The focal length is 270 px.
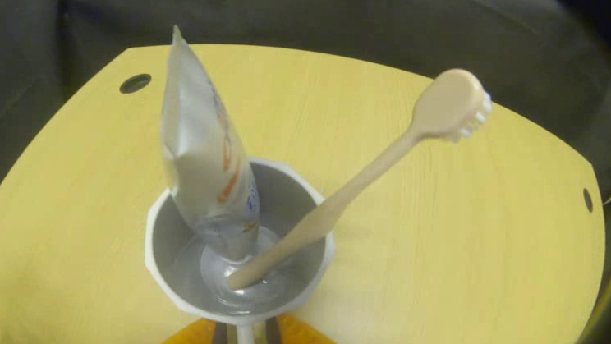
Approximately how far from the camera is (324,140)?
0.28 m

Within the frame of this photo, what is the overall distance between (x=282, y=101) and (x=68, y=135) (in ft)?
0.96

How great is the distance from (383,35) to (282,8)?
18.4cm

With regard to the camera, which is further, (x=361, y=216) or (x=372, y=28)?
(x=372, y=28)

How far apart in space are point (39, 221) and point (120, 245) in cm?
13.1

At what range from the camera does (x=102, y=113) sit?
0.29 m

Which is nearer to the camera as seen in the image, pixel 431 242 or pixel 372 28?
pixel 431 242

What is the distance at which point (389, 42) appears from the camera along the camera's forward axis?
1.355 ft

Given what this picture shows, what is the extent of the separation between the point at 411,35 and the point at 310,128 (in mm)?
304

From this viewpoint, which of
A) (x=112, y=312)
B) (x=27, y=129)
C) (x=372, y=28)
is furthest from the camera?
(x=27, y=129)

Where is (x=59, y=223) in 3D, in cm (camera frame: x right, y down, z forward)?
(-25.2, 5.2, 19.0)

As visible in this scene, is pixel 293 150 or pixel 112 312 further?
pixel 293 150

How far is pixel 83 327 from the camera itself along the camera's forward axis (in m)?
0.13

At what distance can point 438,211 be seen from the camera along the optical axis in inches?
9.79

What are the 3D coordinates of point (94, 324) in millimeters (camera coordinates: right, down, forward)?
(-170, 143, 138)

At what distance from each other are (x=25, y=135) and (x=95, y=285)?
0.73 m

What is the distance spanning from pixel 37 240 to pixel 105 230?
103mm

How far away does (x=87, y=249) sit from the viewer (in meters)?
0.18

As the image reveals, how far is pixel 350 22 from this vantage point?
1.339ft

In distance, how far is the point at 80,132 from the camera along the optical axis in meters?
0.27

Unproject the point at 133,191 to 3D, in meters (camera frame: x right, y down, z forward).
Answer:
(-0.162, 0.017, 0.220)

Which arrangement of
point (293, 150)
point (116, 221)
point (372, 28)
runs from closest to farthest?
point (116, 221), point (293, 150), point (372, 28)

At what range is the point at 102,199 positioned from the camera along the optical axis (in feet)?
0.70
